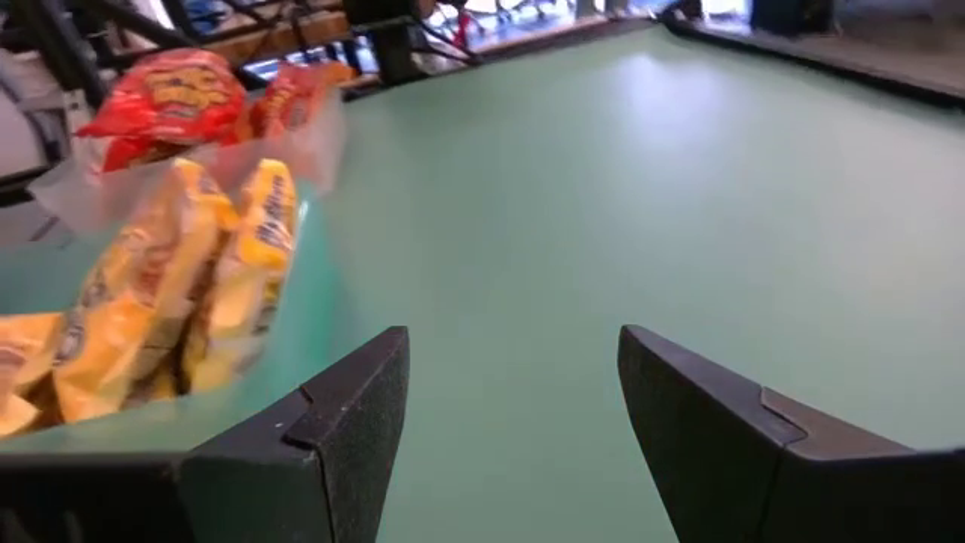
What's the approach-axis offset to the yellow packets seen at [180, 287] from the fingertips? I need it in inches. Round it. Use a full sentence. Moving straight along its axis, the tool tip reaches the level of the yellow packets seen at [180, 287] after 5in.
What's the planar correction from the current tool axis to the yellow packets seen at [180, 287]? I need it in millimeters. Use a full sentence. The in-plane displacement from the gripper axis to the yellow packets seen at [180, 287] amounts to 155mm to the left and 33mm down.
